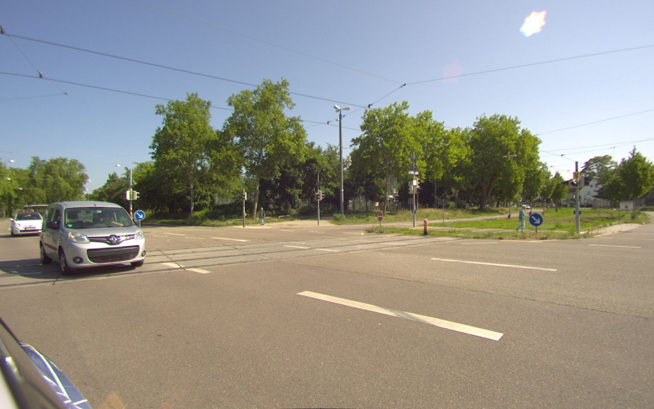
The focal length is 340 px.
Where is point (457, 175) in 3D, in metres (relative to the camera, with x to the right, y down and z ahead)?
(21.83, -4.32, 54.47)

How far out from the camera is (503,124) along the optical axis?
181ft

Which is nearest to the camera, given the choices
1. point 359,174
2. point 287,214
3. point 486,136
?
point 287,214

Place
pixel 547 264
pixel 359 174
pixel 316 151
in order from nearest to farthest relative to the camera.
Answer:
pixel 547 264
pixel 316 151
pixel 359 174

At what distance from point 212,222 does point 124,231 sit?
27.0 metres

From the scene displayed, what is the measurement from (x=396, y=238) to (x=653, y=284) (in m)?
10.3

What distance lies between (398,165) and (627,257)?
108 feet

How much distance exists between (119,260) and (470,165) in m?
53.2

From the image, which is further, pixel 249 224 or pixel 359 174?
pixel 359 174

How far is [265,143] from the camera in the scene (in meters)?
39.5

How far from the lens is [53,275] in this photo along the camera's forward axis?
7.81 m

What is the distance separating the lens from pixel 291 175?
41.9 meters

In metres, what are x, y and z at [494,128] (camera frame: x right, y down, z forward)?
(28.86, -12.24, 56.98)

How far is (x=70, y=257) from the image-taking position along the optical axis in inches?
325

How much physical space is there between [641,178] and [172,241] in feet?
130

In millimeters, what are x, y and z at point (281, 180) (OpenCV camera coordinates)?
(-5326, -2891, 44812)

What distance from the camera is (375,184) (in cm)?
5036

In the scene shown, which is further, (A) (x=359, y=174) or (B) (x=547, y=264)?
(A) (x=359, y=174)

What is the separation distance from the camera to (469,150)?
176 ft

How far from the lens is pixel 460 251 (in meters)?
10.8

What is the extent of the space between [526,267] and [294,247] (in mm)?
7718

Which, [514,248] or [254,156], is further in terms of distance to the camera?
[254,156]

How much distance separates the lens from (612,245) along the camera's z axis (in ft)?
38.4
